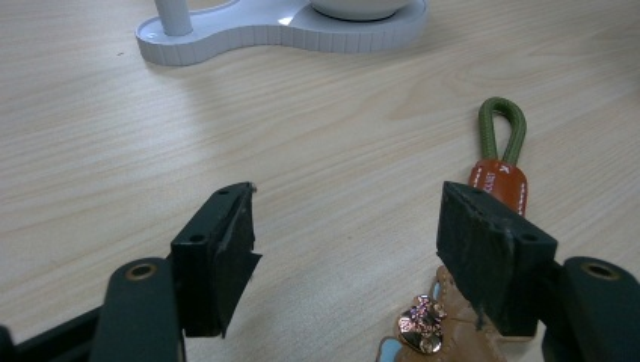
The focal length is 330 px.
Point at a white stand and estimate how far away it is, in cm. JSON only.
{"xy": [183, 38], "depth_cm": 22.5}
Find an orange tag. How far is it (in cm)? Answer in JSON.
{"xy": [497, 177], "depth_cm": 14.8}
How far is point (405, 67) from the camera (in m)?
0.24
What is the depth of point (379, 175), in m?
0.16
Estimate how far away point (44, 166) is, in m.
0.15
